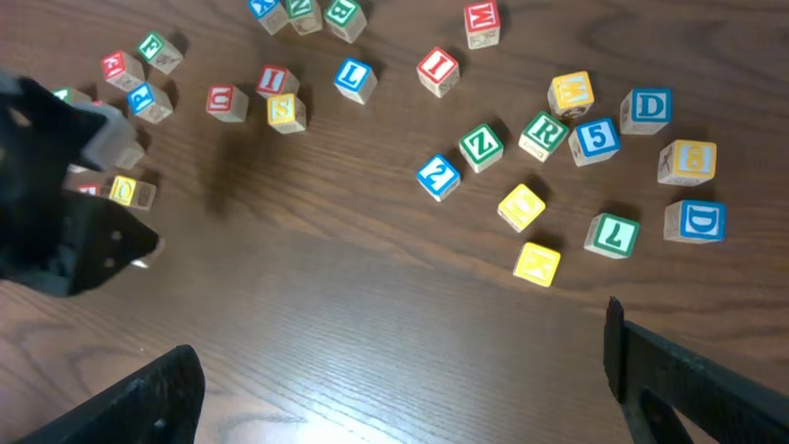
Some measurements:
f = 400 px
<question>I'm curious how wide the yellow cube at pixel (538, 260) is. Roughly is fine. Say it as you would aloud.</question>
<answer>three centimetres</answer>
